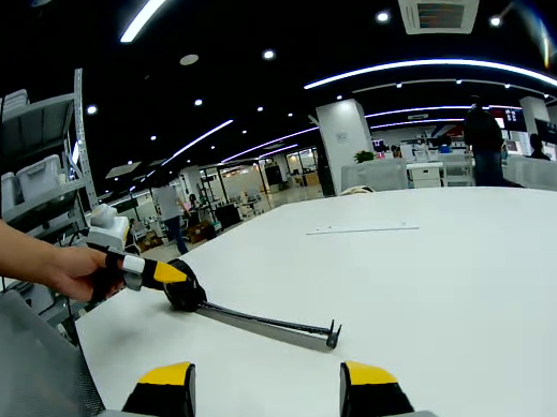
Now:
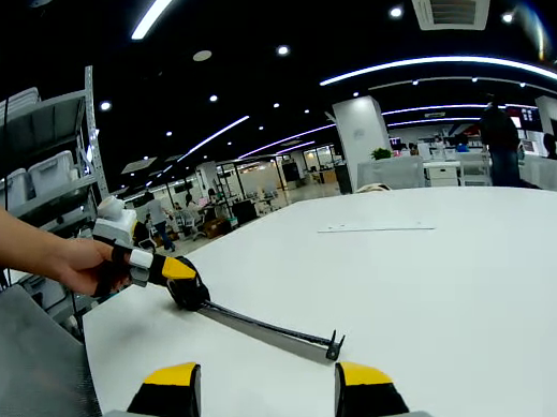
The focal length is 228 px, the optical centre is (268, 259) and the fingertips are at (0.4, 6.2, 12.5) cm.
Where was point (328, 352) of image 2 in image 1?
[328, 341]
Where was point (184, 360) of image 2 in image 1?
[178, 360]
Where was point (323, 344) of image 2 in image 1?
[323, 333]
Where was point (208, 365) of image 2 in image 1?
[205, 365]
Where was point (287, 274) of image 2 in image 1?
[280, 275]
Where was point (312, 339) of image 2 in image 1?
[312, 329]
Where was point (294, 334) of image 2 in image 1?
[294, 327]
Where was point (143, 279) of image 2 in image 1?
[136, 283]
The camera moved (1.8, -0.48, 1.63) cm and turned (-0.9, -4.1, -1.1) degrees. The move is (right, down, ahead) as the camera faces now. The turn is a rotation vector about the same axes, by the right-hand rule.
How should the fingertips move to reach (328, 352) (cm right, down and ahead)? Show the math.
Match in image 1: (328, 341)
Lens distortion: small
Corrected for the turn = (328, 341) rotated by (0.9, 4.1, 1.1) degrees = (344, 340)
Shift in x = 344 - 328 = 16 px
Pixels from centre = 344 - 268 = 76 px
Depth = (focal length * move right - pixels from centre * move ahead) / shift = (228 * 1.8 - 76 * 1.63) / 16 = (410.4 - 123.88) / 16 = 286.52 / 16 = 17.9 cm
Right of the camera ≈ 5.2 cm
Down from the camera ≈ 7.9 cm
Offset = (right, down, depth) - fingertips = (5.2, 7.9, 17.9) - (0.4, 6.2, 12.5) = (4.8, 1.7, 5.4) cm
Between the fingers? no
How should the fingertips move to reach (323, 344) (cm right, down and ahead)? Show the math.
Match in image 1: (323, 333)
Lens distortion: small
Corrected for the turn = (323, 333) rotated by (0.9, 4.1, 1.1) degrees = (339, 332)
Shift in x = 339 - 323 = 16 px
Pixels from centre = 339 - 268 = 71 px
Depth = (focal length * move right - pixels from centre * move ahead) / shift = (228 * 1.8 - 71 * 1.63) / 16 = (410.4 - 115.73) / 16 = 294.67 / 16 = 18.4 cm
Right of the camera ≈ 4.8 cm
Down from the camera ≈ 7.4 cm
Offset = (right, down, depth) - fingertips = (4.8, 7.4, 18.4) - (0.4, 6.2, 12.5) = (4.4, 1.2, 5.9) cm
Between the fingers? no
